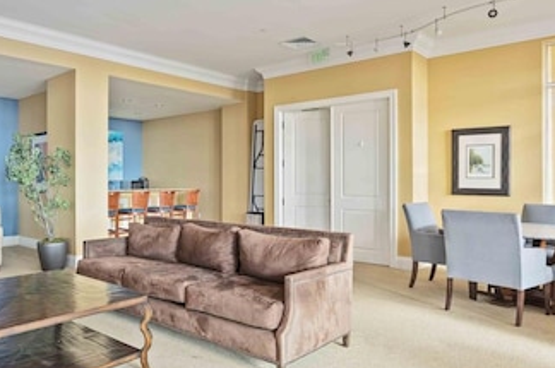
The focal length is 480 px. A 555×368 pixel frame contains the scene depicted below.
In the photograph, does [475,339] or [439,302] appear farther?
[439,302]

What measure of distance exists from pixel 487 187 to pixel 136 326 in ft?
15.2

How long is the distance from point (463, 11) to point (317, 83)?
221 cm

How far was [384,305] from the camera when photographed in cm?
467

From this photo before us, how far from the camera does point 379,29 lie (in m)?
5.93

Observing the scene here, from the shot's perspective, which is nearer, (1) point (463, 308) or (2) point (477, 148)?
(1) point (463, 308)

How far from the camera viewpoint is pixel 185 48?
624 cm

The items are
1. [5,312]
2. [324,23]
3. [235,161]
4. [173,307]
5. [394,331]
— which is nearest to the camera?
[5,312]

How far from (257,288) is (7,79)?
5.07 meters

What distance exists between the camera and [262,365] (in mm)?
3040

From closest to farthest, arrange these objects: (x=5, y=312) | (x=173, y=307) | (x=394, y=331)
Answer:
1. (x=5, y=312)
2. (x=173, y=307)
3. (x=394, y=331)

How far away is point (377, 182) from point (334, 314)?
375 centimetres

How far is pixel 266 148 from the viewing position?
767 centimetres

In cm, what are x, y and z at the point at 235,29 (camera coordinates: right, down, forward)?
(-53, -181, 558)

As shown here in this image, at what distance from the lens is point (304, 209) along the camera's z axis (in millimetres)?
7569

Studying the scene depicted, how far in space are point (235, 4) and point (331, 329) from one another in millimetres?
3214

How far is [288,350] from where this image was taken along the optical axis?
287cm

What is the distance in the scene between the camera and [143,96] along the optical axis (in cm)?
780

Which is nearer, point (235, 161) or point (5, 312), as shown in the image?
point (5, 312)

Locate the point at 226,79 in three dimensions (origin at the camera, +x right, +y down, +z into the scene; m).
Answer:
(-0.91, -1.77, 8.03)

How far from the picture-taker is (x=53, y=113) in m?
5.99

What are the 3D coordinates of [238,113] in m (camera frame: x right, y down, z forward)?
(-0.75, -1.26, 8.52)

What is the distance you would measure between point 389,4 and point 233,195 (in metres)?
4.59
